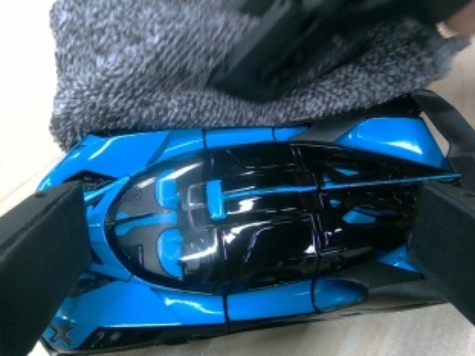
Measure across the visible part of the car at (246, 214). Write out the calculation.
Real size: about 6.1 cm
Edge pixels: (236, 128), (261, 327)
Apparent size = sqrt((261 - 236)^2 + (327 - 128)^2) = 201 px
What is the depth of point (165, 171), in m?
0.101
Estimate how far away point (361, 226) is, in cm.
9.0
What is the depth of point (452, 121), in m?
0.107
